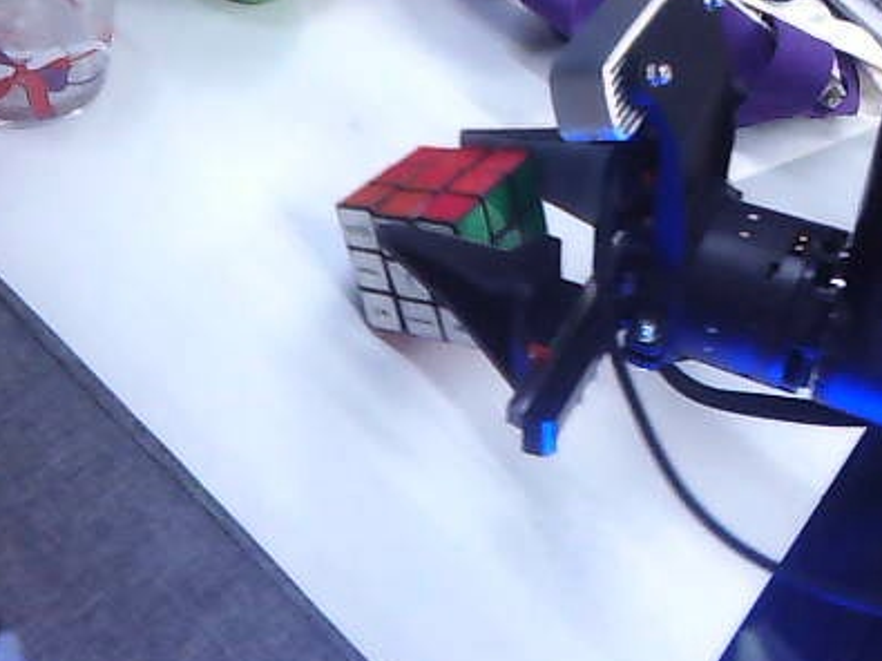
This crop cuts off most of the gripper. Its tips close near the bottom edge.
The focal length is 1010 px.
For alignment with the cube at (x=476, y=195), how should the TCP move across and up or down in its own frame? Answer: 0.3 inches right, 3.4 inches down
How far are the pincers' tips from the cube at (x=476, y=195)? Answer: 10.9 inches
